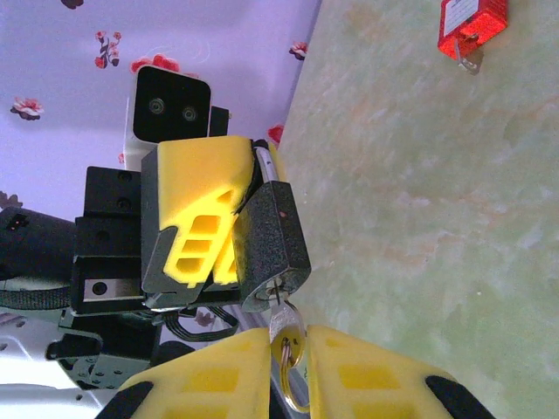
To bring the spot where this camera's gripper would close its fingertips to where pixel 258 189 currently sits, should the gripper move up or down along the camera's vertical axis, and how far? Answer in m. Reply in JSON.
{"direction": "up", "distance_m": 0.043}

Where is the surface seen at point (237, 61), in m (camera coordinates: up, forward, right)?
(0.290, 0.660, -0.087)

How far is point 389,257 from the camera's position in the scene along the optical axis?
26.4 centimetres

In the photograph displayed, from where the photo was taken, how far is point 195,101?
0.636ft

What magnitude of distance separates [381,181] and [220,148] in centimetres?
21.4

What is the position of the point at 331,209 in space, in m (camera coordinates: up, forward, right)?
(0.001, 0.372, 0.054)

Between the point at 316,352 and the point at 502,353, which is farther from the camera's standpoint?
the point at 502,353

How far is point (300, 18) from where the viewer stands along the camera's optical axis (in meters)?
0.685

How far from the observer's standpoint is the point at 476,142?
21.6cm

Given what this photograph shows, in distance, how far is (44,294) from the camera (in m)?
0.206

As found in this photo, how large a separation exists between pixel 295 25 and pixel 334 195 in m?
0.475

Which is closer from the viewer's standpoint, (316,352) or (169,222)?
(316,352)

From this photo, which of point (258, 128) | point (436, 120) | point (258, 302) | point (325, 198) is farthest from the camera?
point (258, 128)

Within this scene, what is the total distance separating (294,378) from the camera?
0.351 meters

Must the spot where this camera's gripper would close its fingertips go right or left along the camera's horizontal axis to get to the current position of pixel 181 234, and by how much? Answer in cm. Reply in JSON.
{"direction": "left", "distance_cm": 3.7}

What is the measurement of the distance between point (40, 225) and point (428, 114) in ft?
0.932

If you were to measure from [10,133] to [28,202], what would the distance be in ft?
0.388

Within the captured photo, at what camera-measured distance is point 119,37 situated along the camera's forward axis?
0.591 meters

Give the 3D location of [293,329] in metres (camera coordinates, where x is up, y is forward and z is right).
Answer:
(-0.031, 0.089, 0.003)

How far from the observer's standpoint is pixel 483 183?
20.3 centimetres

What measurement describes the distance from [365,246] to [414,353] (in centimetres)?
10.0

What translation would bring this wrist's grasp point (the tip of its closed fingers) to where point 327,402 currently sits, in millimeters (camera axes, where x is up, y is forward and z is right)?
(3, -35, 6)

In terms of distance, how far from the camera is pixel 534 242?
168mm

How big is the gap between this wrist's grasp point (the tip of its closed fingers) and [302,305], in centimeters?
28.9

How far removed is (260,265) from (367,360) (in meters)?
0.036

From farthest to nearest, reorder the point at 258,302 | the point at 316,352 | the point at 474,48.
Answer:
the point at 474,48 > the point at 258,302 > the point at 316,352

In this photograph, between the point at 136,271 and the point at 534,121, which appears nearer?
the point at 136,271
